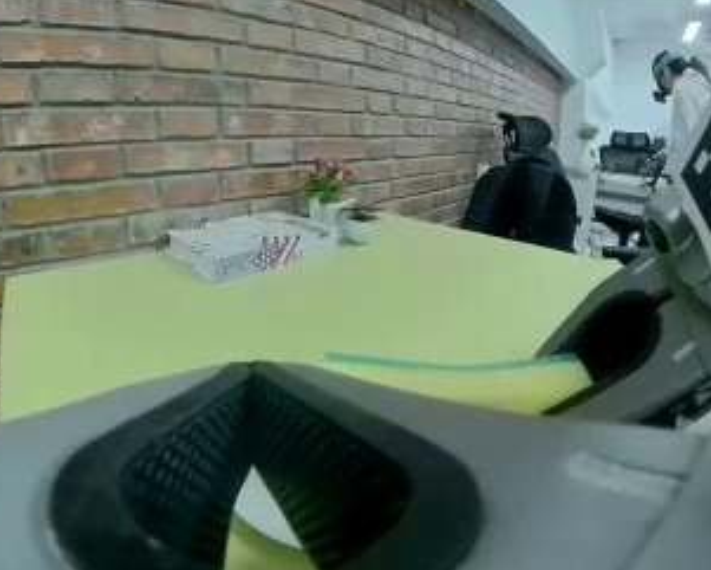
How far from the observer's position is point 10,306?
29.9 centimetres

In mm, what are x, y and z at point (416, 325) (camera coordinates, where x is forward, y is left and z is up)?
(419, -68, -45)

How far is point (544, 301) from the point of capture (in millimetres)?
494

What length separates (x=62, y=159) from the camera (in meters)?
0.361

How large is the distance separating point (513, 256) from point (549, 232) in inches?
18.38

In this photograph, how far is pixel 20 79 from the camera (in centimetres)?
27.4

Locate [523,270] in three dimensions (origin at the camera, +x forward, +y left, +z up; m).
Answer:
(0.587, -0.267, 0.015)

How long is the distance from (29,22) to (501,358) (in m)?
0.705

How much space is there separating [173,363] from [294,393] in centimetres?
25.5

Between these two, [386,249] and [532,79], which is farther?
[532,79]

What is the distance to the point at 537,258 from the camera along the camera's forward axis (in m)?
0.642

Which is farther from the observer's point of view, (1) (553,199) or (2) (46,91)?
(1) (553,199)

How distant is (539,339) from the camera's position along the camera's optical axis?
40.7 cm

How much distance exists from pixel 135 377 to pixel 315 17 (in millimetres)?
747

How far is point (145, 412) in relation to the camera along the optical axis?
0.237 feet

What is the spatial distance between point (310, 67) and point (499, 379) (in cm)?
69.7

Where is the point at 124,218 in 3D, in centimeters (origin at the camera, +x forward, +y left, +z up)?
(46.6, 35.3, 9.1)

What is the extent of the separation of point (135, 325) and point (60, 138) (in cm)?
29.9

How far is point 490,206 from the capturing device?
101.5 cm

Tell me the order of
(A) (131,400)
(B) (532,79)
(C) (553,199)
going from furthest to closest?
(B) (532,79), (C) (553,199), (A) (131,400)

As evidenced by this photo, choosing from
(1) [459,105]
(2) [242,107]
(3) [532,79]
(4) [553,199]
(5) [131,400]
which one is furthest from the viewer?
(3) [532,79]

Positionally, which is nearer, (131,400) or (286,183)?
(131,400)

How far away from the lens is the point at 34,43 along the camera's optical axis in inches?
10.57
